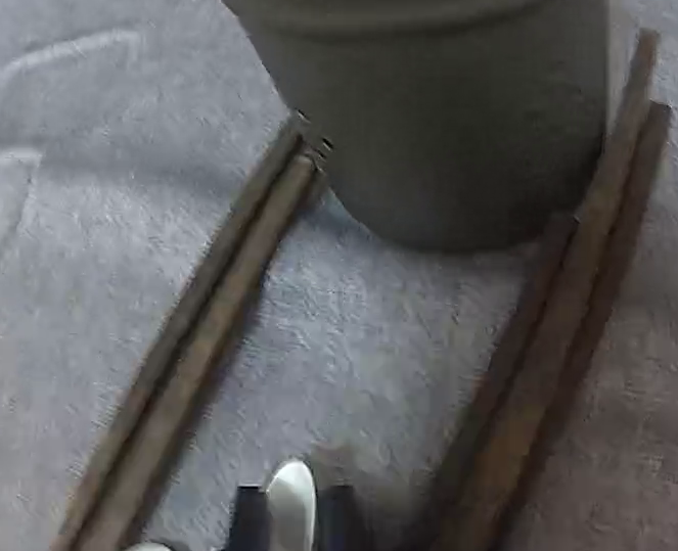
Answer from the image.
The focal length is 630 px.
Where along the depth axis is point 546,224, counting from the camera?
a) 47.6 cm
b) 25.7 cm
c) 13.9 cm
c) 13.9 cm
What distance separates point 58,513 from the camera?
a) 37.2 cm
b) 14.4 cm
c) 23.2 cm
b) 14.4 cm
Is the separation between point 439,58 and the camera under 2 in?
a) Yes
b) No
b) No
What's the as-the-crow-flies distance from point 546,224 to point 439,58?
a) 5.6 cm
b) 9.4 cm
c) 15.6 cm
a) 5.6 cm
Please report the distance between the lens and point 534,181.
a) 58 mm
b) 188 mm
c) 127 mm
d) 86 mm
c) 127 mm
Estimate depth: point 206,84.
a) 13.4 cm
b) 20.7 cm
b) 20.7 cm
